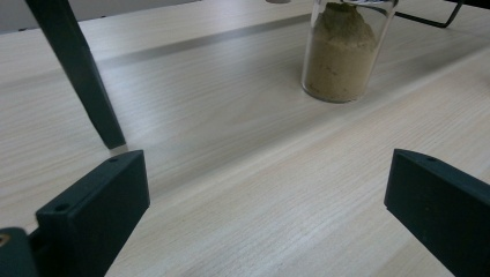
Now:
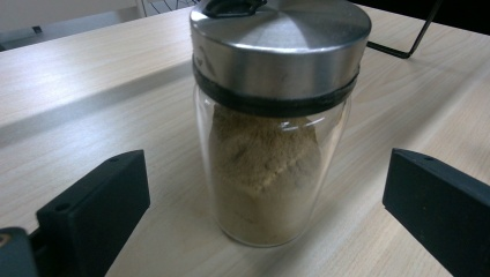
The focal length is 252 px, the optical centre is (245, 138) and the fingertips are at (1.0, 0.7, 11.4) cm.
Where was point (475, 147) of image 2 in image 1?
[486, 75]
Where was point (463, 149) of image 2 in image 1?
[478, 76]
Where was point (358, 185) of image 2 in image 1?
[396, 86]
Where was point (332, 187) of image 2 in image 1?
[376, 85]
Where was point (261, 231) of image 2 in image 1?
[338, 83]
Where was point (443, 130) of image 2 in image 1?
[464, 67]
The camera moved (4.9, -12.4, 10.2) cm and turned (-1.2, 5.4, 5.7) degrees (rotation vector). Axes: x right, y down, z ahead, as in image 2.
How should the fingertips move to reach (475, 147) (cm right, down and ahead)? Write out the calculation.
In image 1: (486, 75)
Lens distortion: small
Without the rotation = (486, 75) rotated by (1.2, -5.4, -5.7) degrees = (439, 54)
Shift in y = 54 − 147 = -93 px
Pixels from centre = 54 − 138 = -84 px
Depth = (focal length × move down − pixels from centre × move ahead) / shift = (252 × (-12.4) − (-84) × 10.2) / (-93) = (-3124.8 − (-856.8)) / (-93) = -2268 / (-93) = 24.4 cm
Right of the camera ≈ 22.6 cm
Down from the camera ≈ 0.8 cm
From the fingertips = (right, down, depth) − fingertips = (22.6, 0.8, 24.4) − (1.0, 0.7, 11.4) = (21.6, 0.1, 13.0) cm
Is that point where the fingertips would close? no
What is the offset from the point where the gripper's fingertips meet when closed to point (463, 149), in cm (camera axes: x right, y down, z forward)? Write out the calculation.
In image 1: (478, 76)
Lens distortion: small
Without the rotation = (478, 76) rotated by (1.2, -5.4, -5.7) degrees = (432, 55)
Shift in y = 55 − 149 = -94 px
Pixels from centre = 55 − 138 = -83 px
Depth = (focal length × move down − pixels from centre × move ahead) / shift = (252 × (-12.4) − (-83) × 10.2) / (-94) = (-3124.8 − (-846.6)) / (-94) = -2278.2 / (-94) = 24.2 cm
Right of the camera ≈ 21.3 cm
Down from the camera ≈ 1.0 cm
From the fingertips = (right, down, depth) − fingertips = (21.3, 1.0, 24.2) − (1.0, 0.7, 11.4) = (20.3, 0.3, 12.8) cm
Is that point where the fingertips would close? no
